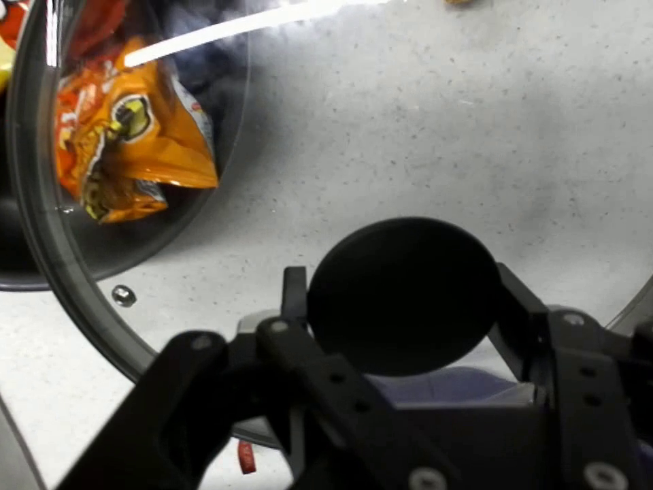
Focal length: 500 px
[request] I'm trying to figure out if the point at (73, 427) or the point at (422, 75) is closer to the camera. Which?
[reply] the point at (422, 75)
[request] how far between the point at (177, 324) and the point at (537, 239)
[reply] 0.262 meters
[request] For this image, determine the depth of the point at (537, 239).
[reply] 0.340 meters
